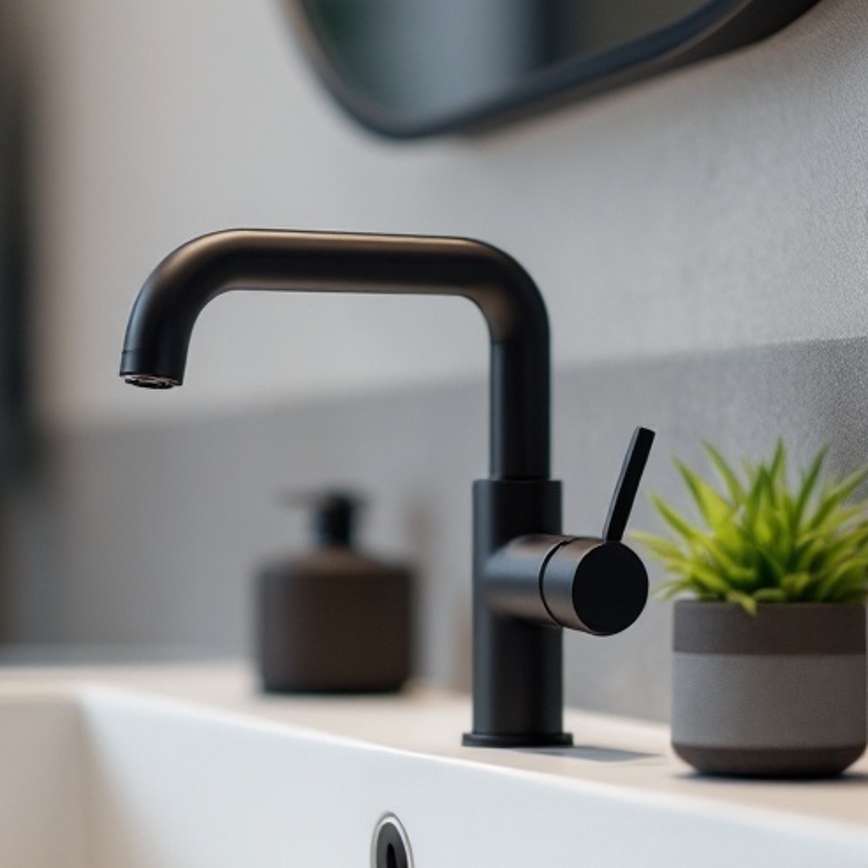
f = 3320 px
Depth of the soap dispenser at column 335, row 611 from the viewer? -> Roughly 1.81 metres.
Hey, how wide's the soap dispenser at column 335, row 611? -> Looks like 0.09 metres.
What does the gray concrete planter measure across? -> Somewhere near 0.08 metres.
